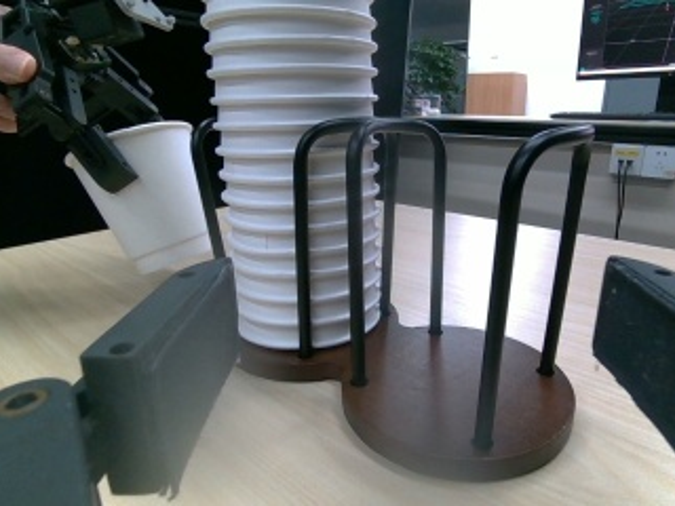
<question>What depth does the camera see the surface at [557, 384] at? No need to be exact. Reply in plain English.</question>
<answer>Close to 20 cm.</answer>
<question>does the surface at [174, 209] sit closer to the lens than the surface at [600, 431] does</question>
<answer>No.</answer>
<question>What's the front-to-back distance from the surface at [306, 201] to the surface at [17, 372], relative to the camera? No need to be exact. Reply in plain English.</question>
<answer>That's about 5 cm.</answer>
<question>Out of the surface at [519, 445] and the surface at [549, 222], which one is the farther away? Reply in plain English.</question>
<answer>That would be the surface at [549, 222].</answer>
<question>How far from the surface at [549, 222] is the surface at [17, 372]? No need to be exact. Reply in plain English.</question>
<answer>roughly 150 cm</answer>
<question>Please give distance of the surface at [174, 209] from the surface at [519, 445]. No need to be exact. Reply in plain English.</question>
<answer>Roughly 27 cm.</answer>
